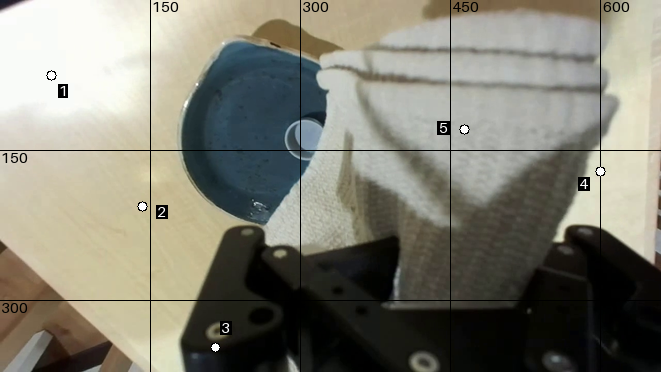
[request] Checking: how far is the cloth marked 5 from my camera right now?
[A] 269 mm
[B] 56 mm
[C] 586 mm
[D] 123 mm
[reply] [D] 123 mm
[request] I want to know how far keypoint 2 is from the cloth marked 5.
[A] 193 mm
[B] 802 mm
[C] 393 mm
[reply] [C] 393 mm
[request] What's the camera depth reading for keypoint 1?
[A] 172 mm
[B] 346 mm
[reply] [B] 346 mm
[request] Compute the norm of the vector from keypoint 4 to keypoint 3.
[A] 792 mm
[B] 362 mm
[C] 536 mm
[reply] [C] 536 mm
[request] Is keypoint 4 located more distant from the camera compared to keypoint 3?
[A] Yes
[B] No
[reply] [A] Yes
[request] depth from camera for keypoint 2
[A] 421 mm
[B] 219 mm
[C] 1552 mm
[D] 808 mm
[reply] [A] 421 mm
